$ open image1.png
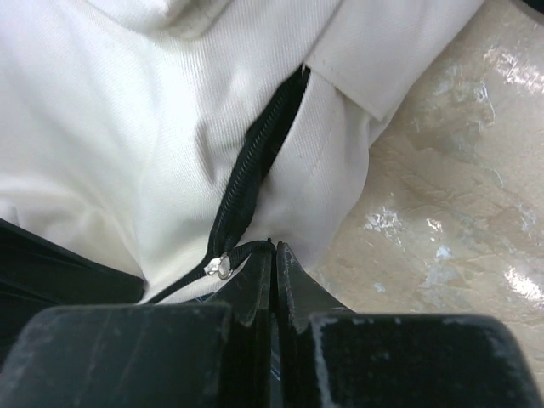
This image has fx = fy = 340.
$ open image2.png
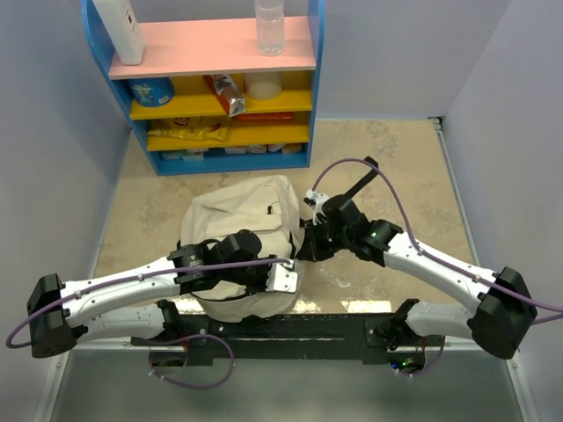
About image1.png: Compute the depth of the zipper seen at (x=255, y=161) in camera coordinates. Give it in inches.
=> 4.7 inches
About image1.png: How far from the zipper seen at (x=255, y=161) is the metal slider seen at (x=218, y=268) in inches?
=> 1.9 inches
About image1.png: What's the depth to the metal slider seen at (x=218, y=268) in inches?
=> 5.4 inches
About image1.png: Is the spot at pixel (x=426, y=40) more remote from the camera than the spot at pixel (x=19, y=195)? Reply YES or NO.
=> NO
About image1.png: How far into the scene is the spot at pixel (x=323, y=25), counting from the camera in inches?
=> 4.5 inches
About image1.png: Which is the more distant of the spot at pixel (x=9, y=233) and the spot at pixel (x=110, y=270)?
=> the spot at pixel (x=110, y=270)
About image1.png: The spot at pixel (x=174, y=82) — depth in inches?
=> 4.5 inches
